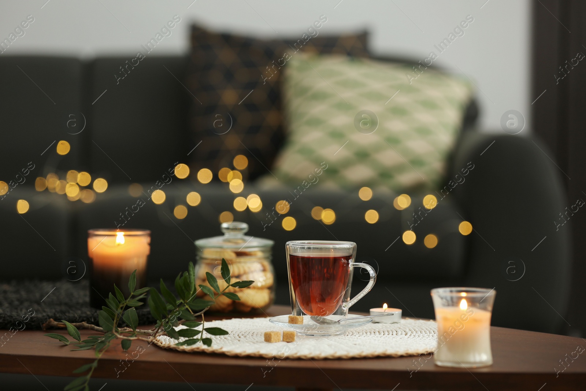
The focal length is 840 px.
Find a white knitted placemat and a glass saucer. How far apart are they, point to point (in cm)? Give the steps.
White knitted placemat: at (316, 346), depth ≈ 99.0 cm
Glass saucer: at (319, 328), depth ≈ 106.4 cm
Offset in the image plane ≈ 1.1 cm
Depth offset = 106.4 − 99.0 = 7.4 cm
Distance = √(offset in the image plane² + depth offset²) = √(1.1² + 7.4²) = 7.5 cm
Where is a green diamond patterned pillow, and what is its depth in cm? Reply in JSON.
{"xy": [369, 124], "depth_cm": 190.6}
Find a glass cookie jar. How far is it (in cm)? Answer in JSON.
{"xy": [241, 268], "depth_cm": 119.1}
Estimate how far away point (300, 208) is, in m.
1.70
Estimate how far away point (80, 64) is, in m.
2.35
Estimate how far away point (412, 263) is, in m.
1.68
